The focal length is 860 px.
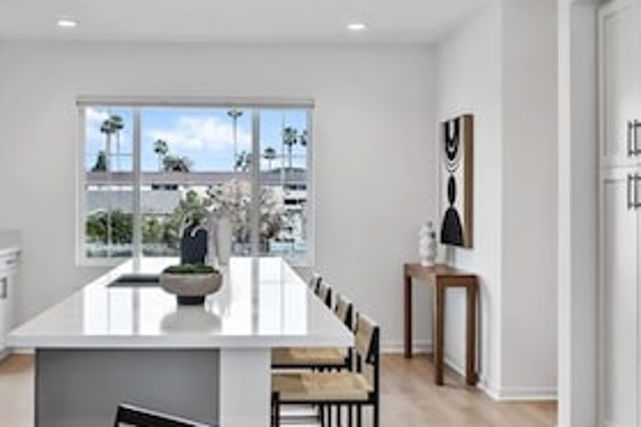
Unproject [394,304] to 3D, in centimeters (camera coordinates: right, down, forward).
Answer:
(60, 75, 713)

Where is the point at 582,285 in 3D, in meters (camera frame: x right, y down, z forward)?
(1.30, 0.36, 4.39)

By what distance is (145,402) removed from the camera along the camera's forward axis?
261 centimetres

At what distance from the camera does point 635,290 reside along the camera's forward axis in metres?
4.01

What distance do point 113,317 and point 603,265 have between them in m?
2.59

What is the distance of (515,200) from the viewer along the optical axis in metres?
5.54

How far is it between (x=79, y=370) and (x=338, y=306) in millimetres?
1354

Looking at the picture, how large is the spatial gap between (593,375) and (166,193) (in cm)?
385

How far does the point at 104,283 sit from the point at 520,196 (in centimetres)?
277

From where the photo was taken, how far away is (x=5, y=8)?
5.60 metres

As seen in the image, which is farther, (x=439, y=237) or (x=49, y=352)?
(x=439, y=237)

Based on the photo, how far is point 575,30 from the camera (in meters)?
4.39

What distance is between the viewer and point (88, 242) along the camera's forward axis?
6946 mm

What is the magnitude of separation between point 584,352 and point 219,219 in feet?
6.45

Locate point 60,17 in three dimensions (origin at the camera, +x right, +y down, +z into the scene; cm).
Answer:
(-183, -138, 591)

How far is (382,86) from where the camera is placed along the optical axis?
23.4 ft

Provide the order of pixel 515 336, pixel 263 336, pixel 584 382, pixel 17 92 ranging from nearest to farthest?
pixel 263 336, pixel 584 382, pixel 515 336, pixel 17 92

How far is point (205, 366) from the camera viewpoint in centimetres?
262

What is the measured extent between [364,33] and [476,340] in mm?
2456

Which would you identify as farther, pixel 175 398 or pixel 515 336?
pixel 515 336

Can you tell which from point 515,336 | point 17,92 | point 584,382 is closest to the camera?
point 584,382

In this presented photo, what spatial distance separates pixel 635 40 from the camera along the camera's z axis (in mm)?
3994

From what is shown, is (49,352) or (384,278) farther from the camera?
(384,278)
